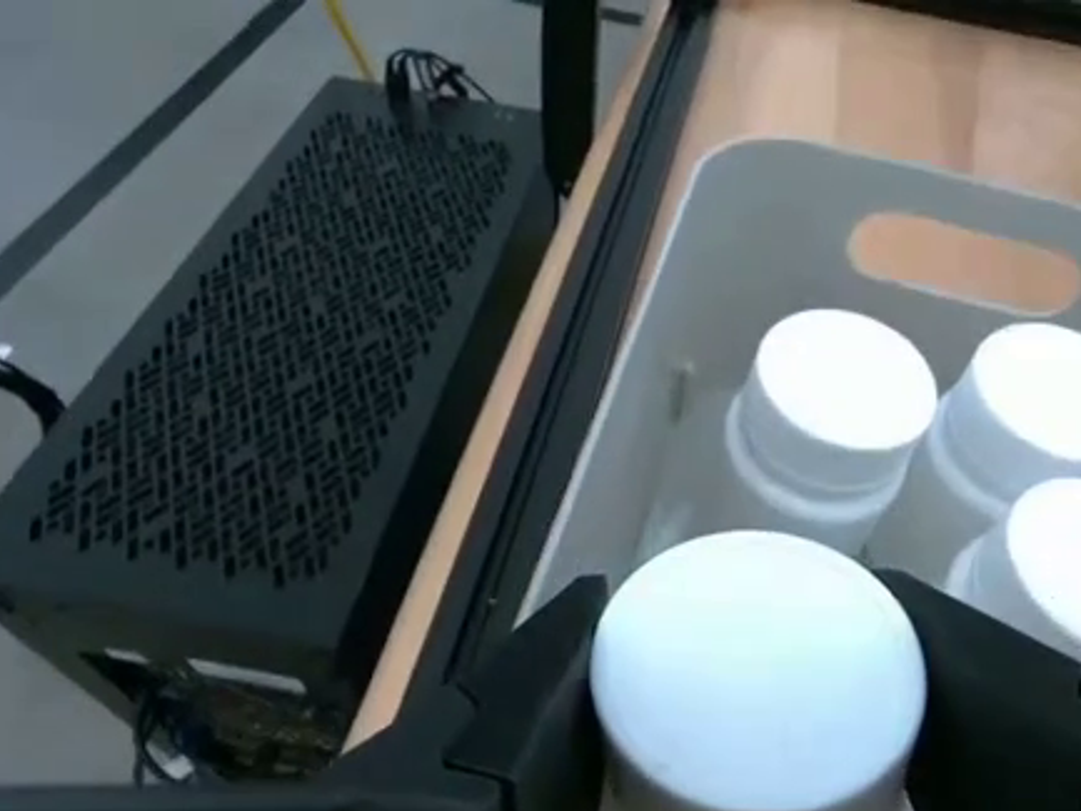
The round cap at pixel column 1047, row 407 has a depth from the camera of 16 cm.
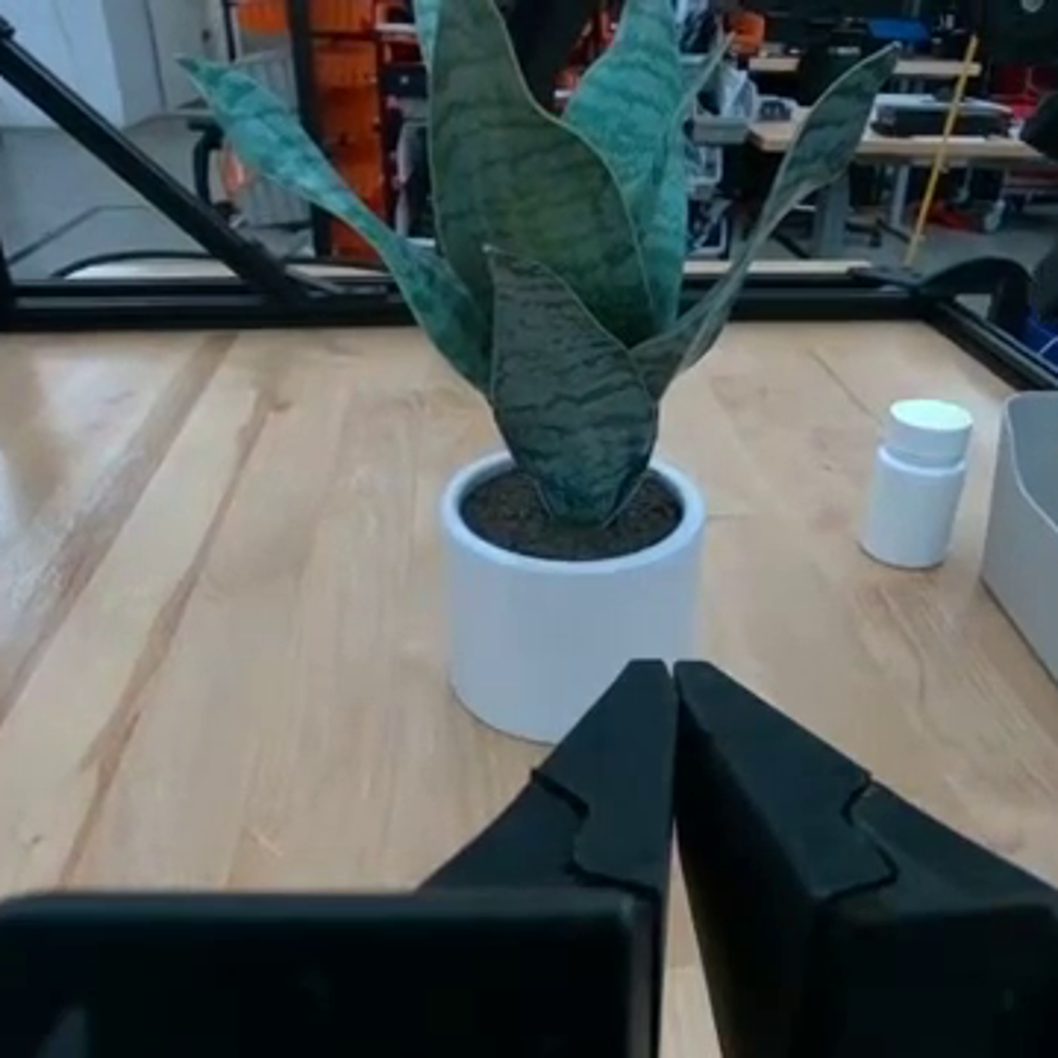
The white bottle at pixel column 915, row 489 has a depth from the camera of 42 cm.
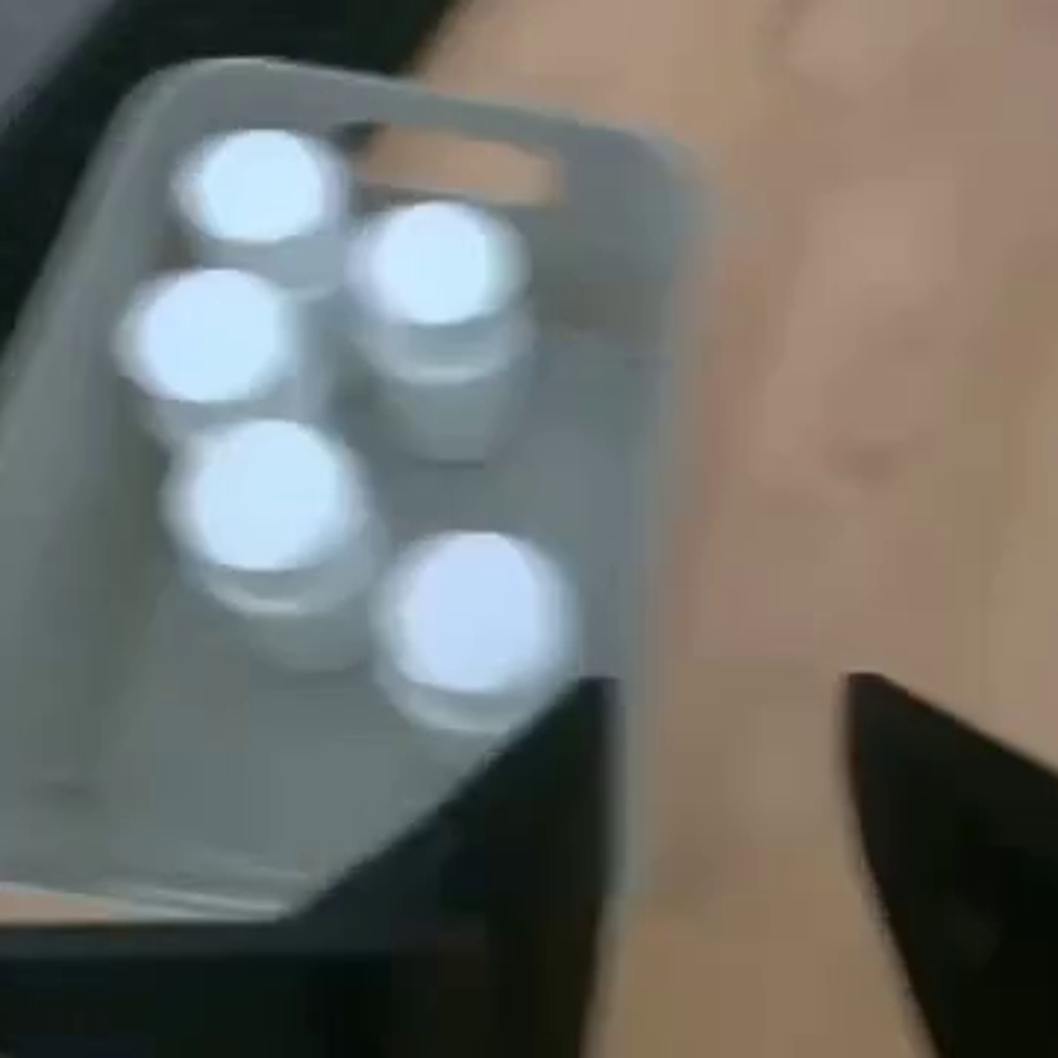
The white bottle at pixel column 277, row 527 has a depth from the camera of 20 cm.
